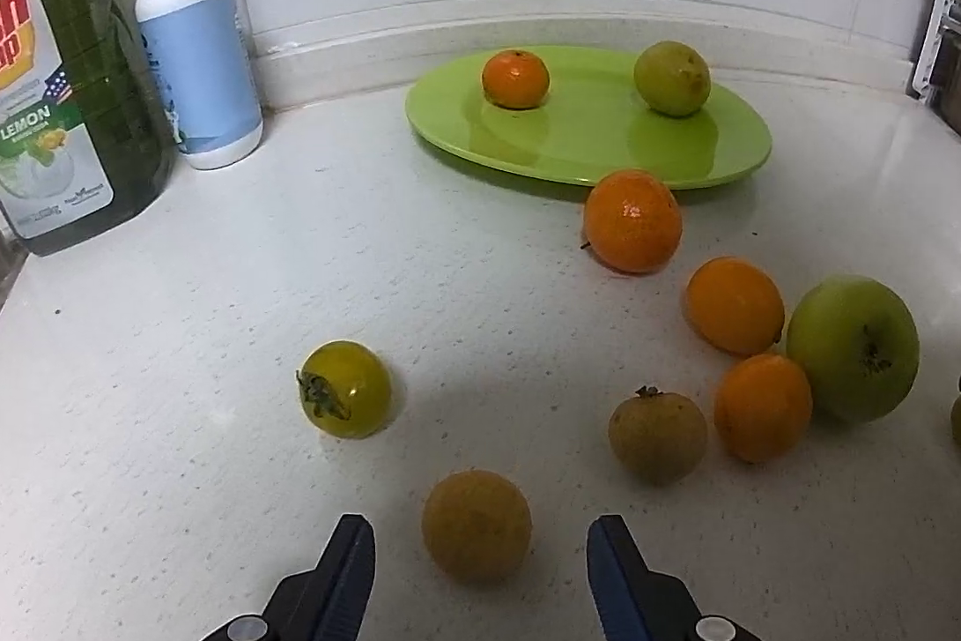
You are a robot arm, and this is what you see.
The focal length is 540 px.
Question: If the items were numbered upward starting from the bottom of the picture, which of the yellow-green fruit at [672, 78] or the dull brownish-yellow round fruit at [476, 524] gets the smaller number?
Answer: the dull brownish-yellow round fruit

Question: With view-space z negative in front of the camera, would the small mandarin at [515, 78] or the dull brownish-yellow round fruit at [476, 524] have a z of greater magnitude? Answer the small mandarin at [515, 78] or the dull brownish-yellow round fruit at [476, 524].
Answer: the small mandarin

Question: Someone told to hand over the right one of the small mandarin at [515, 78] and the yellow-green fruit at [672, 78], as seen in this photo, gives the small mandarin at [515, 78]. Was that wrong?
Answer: yes

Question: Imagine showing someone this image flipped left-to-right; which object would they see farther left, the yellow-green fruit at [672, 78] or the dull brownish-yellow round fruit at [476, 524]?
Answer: the yellow-green fruit

